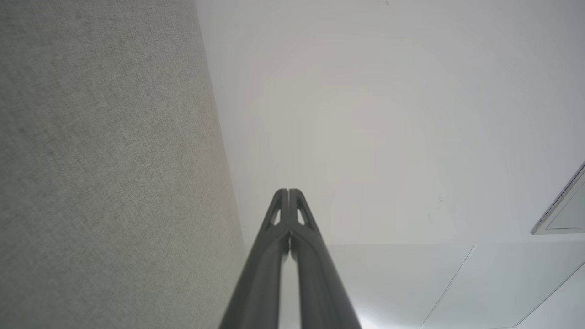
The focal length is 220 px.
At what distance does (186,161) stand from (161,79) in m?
0.102

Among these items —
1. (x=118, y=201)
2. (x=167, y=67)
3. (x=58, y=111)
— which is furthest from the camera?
(x=167, y=67)

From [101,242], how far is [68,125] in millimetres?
86

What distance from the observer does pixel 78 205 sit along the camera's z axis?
144 mm

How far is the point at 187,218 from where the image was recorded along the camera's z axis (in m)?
0.292

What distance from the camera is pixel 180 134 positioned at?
0.909 ft

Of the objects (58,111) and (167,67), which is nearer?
(58,111)

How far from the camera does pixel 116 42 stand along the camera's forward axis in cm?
17.6

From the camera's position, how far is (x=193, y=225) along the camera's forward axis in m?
0.310

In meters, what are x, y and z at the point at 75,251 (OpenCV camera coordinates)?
(-0.142, 0.061, 0.142)

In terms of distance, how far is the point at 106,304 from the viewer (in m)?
0.164

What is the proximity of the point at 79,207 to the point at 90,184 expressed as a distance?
0.67 inches

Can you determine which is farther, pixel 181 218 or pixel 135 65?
pixel 181 218

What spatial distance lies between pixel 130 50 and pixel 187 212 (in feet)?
0.635

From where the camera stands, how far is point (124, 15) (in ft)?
0.609

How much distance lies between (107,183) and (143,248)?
7.6 centimetres

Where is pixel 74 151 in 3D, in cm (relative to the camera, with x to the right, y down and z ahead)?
(-14.2, -0.5, 14.2)

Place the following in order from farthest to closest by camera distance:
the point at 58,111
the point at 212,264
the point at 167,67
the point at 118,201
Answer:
the point at 212,264 → the point at 167,67 → the point at 118,201 → the point at 58,111

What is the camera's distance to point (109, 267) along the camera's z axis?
0.168m

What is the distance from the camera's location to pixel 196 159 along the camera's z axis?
1.064ft

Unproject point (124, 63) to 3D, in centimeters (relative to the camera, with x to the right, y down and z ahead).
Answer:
(-14.0, -8.1, 18.5)

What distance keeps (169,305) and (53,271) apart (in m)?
0.151

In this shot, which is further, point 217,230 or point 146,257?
point 217,230
